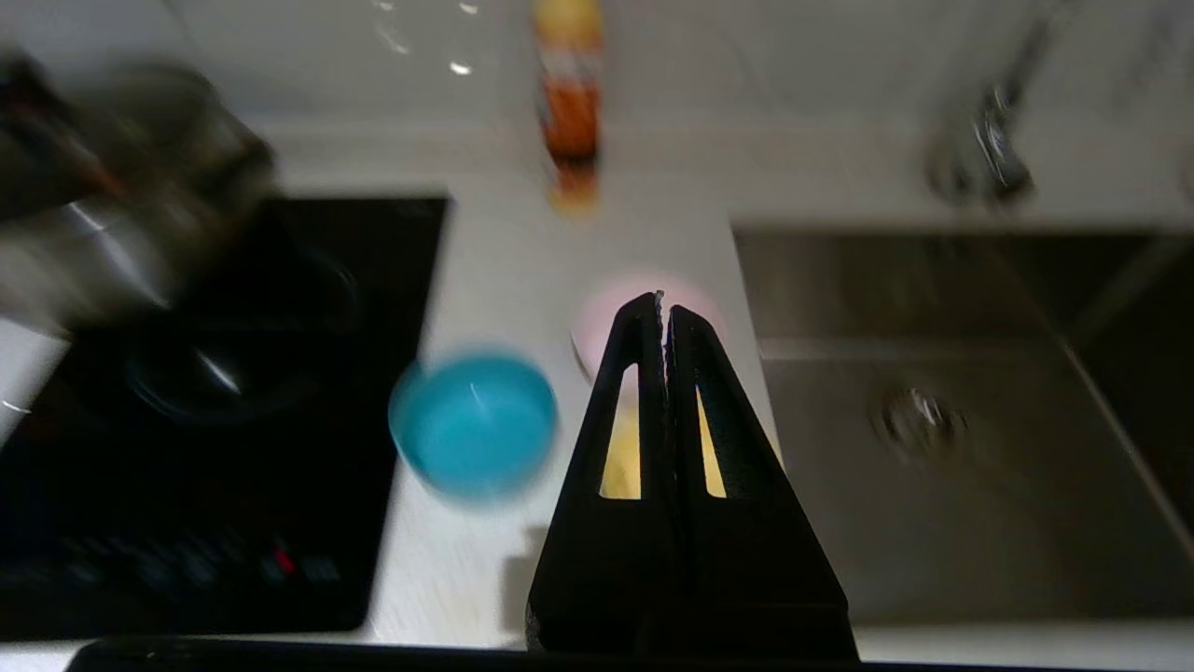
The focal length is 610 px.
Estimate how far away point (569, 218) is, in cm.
62.3
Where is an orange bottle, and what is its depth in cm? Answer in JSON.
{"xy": [570, 54], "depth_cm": 49.5}
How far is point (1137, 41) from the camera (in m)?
0.59
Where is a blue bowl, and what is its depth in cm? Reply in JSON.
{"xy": [470, 409], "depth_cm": 46.9}
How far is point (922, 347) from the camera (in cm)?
79.0
